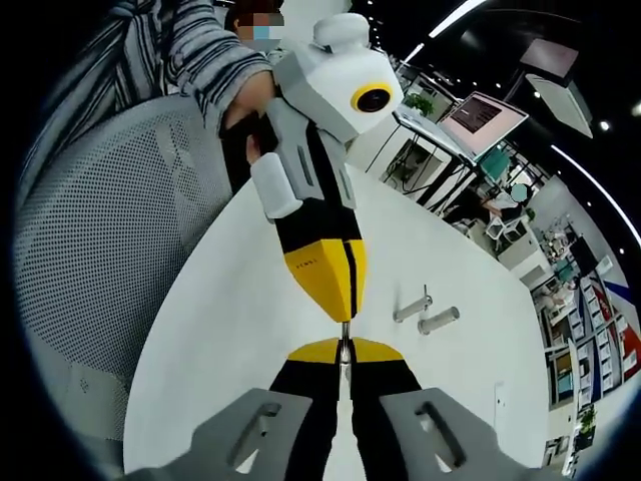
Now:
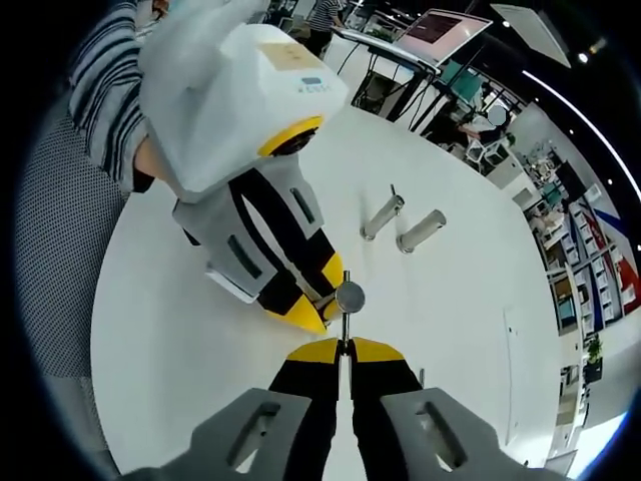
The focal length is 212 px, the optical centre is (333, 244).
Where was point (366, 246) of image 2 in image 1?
[395, 325]
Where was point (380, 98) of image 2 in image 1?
[413, 166]
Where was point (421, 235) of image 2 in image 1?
[438, 323]
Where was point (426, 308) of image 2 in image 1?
[431, 378]
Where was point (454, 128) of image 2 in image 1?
[478, 205]
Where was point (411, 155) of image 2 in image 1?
[439, 246]
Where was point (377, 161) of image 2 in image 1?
[411, 252]
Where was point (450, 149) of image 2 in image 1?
[471, 225]
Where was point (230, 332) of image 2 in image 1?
hidden
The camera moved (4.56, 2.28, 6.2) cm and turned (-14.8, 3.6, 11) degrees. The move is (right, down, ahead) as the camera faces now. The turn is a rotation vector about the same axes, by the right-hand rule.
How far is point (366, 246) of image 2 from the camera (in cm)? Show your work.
Same point in image 1: (395, 325)
Lens distortion: too large to triangulate
Depth by eye ≈ 22.6 cm
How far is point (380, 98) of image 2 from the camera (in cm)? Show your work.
Same point in image 1: (413, 166)
Lens distortion: too large to triangulate
Depth by eye ≈ 200.6 cm
